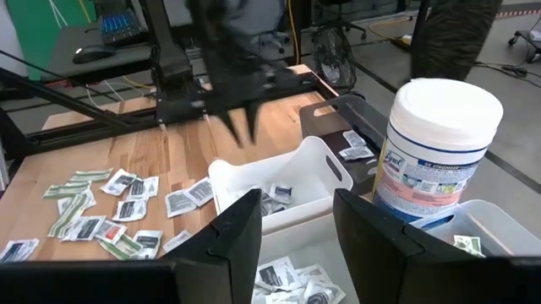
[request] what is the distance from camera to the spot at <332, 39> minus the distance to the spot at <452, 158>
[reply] 78.0 inches
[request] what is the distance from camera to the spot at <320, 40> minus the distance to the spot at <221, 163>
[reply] 72.3 inches
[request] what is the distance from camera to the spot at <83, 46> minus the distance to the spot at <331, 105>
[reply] 15.0 inches
